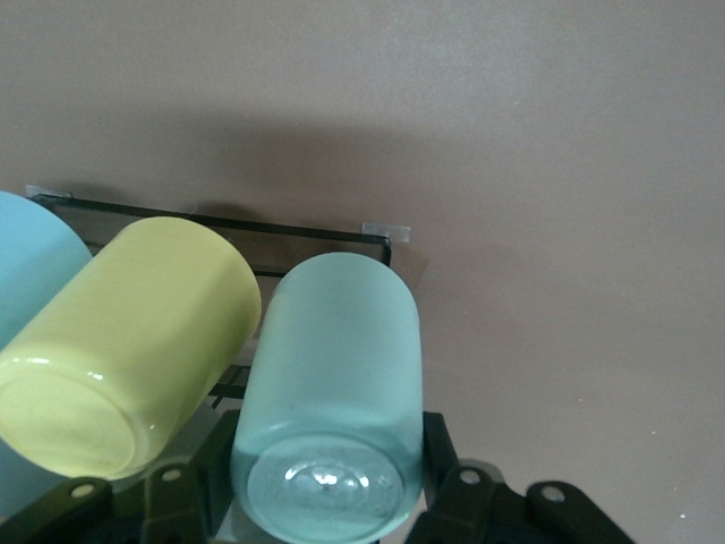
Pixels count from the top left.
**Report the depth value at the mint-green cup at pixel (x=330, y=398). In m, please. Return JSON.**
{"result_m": 0.13}

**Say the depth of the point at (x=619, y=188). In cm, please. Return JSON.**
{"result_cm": 27}

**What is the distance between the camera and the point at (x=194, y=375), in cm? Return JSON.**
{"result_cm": 15}

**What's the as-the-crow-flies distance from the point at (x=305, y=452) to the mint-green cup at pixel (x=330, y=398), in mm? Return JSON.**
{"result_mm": 16}

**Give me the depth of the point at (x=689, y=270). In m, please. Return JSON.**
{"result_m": 0.29}

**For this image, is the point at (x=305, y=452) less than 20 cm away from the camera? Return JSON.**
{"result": true}

